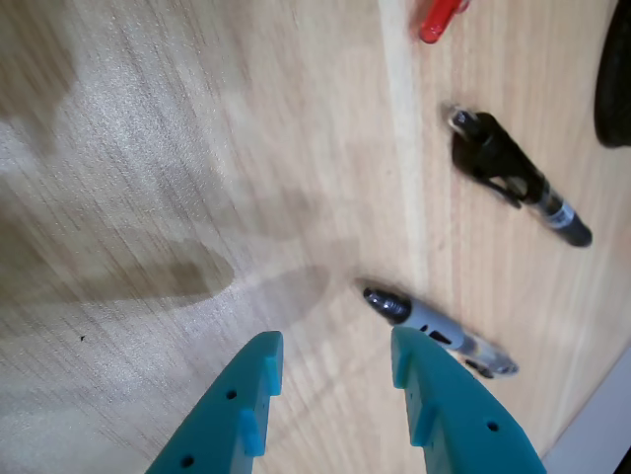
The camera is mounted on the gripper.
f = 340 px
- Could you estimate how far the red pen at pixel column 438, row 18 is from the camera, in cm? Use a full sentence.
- The red pen at pixel column 438, row 18 is at a depth of 12.5 centimetres.
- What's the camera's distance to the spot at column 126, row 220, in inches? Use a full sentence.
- Measured from the camera, the spot at column 126, row 220 is 4.5 inches away.
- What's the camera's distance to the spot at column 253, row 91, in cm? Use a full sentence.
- The depth of the spot at column 253, row 91 is 11.4 centimetres.
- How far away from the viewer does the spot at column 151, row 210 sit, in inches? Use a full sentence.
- The spot at column 151, row 210 appears at a camera distance of 4.5 inches.
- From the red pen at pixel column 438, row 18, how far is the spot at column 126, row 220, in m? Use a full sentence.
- The real-world distance between the red pen at pixel column 438, row 18 and the spot at column 126, row 220 is approximately 0.132 metres.
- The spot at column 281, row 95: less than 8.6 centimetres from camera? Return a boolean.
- false
